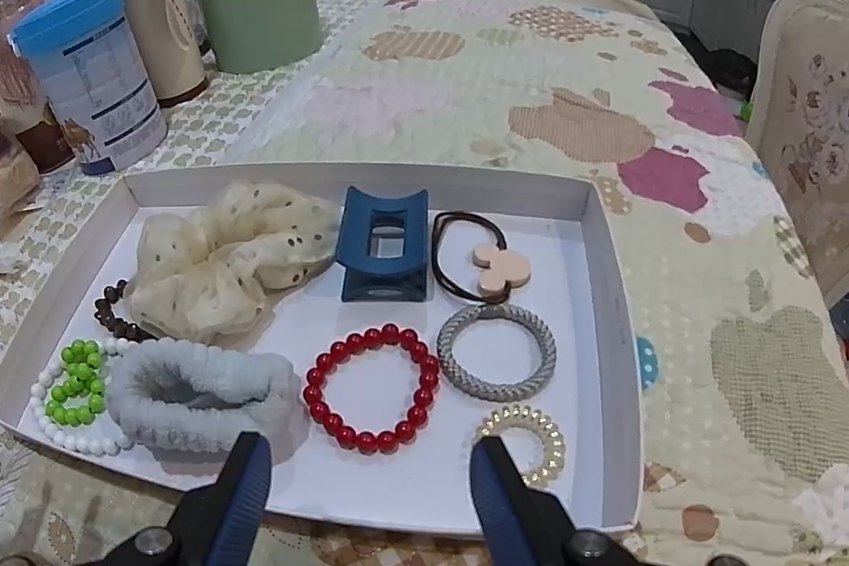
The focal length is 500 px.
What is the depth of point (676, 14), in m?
2.263
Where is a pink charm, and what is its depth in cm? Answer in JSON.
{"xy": [507, 267], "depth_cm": 27.1}
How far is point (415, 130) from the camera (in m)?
0.381
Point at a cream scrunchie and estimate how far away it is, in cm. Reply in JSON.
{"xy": [209, 267], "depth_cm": 26.2}
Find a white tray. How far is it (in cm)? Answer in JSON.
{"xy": [551, 219], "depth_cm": 30.0}
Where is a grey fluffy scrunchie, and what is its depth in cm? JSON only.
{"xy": [177, 395], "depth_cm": 20.8}
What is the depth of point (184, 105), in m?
0.469
